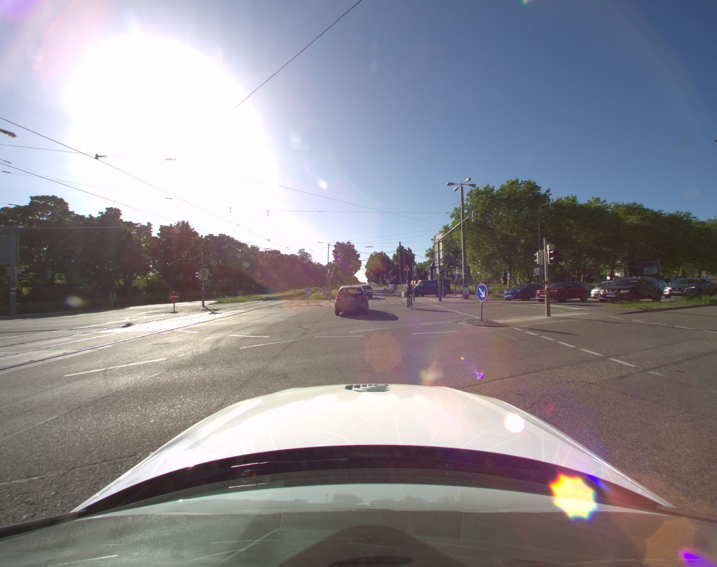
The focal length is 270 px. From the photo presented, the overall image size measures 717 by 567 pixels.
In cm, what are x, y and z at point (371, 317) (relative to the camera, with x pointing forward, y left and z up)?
(1205, -36, -156)

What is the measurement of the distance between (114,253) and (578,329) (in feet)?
138

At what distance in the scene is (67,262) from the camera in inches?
1394

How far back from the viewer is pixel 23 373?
4884 millimetres

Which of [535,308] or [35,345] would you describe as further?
[535,308]

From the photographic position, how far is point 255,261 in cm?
6663

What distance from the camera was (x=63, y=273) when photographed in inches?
1354

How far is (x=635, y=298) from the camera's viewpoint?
1666cm

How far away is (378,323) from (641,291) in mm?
18188

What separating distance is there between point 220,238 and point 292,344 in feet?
174

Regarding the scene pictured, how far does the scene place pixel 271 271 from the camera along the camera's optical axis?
78446 mm

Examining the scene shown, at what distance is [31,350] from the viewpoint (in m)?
6.77

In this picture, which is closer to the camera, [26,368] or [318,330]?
[26,368]

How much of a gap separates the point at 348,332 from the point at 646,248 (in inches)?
2762

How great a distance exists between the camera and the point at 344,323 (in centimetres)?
1013

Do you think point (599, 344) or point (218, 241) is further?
point (218, 241)

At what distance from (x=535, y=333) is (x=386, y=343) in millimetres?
4284

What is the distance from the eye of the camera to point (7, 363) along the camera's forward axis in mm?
5600

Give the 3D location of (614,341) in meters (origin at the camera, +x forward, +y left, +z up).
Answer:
(6.52, -6.09, -1.42)

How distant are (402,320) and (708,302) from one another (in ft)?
59.2

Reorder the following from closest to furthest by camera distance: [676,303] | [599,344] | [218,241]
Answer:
[599,344] < [676,303] < [218,241]

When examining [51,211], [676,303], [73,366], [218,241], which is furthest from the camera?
[218,241]

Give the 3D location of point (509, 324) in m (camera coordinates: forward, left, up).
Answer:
(9.19, -5.01, -1.42)
